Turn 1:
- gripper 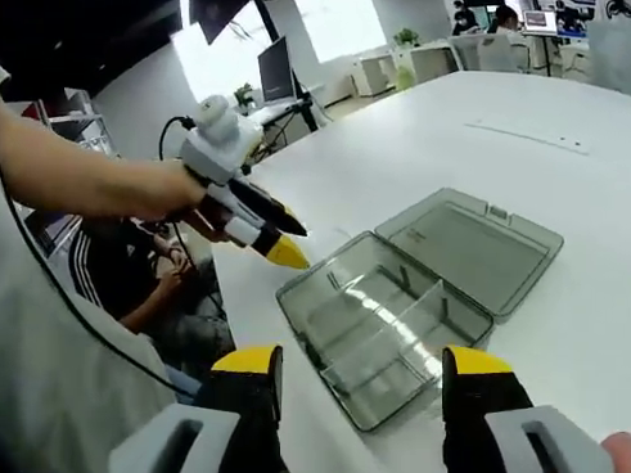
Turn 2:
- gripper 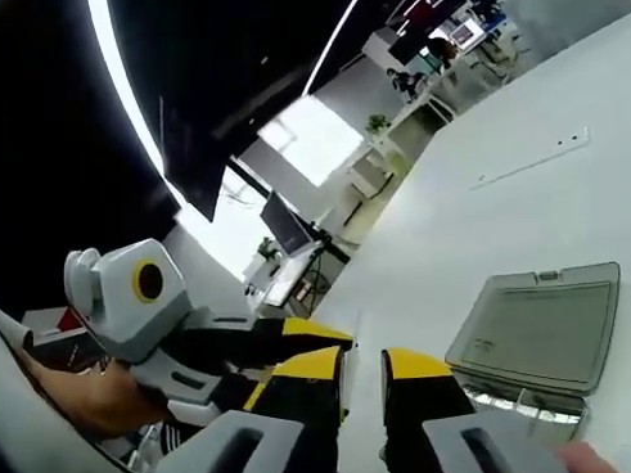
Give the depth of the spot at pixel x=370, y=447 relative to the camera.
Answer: The spot at pixel x=370, y=447 sits about 26.2 cm away.
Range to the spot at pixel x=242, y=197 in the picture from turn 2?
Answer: Approximately 413.4 cm.
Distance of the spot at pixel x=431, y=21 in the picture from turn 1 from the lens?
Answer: Roughly 376.7 cm from the viewpoint.
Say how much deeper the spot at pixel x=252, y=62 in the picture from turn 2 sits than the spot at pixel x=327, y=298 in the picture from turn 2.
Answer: Depth difference is 215.9 cm.
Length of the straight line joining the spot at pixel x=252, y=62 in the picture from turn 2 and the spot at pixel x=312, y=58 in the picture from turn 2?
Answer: They're about 137.1 cm apart.
